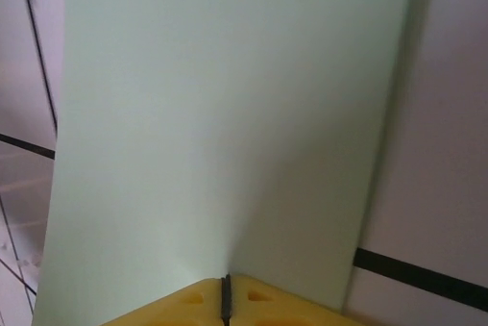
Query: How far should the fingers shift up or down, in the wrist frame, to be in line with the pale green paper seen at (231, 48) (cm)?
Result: up: 5.8
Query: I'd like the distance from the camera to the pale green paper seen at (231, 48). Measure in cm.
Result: 7.4
